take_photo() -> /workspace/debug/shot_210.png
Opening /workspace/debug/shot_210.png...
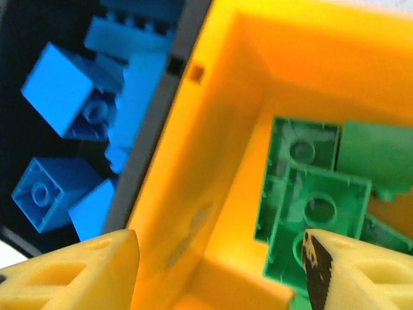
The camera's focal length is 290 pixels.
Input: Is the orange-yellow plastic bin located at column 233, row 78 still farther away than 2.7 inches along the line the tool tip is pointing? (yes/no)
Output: No.
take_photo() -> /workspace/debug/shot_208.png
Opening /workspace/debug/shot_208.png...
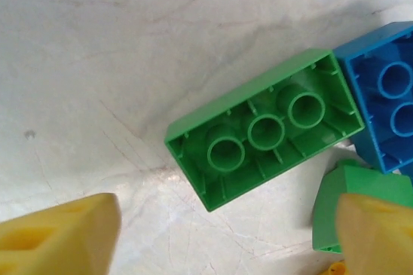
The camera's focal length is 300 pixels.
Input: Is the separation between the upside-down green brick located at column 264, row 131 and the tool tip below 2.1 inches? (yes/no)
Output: Yes.
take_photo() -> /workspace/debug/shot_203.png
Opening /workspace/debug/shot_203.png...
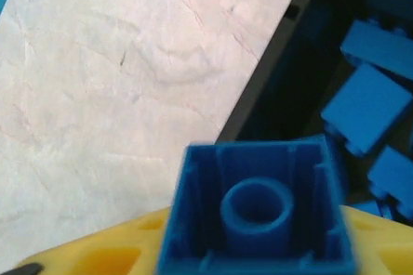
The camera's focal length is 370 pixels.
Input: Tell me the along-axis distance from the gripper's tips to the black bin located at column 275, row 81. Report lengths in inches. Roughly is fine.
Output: 4
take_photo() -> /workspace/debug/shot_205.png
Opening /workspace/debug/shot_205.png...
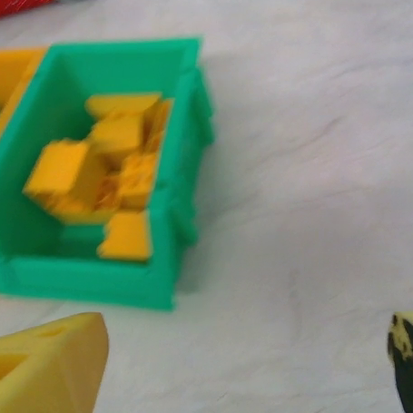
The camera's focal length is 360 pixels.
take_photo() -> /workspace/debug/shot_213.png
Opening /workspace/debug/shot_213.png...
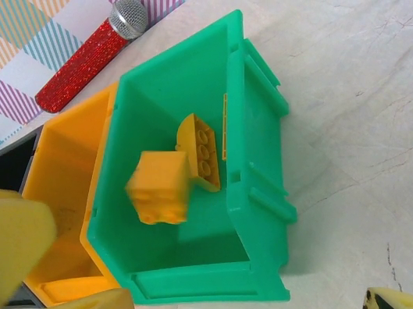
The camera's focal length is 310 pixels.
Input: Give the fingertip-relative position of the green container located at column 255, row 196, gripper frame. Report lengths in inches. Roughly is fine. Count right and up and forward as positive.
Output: (+0, +0, +3)
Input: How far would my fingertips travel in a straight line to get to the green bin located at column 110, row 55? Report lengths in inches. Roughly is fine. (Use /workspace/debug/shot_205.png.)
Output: 10
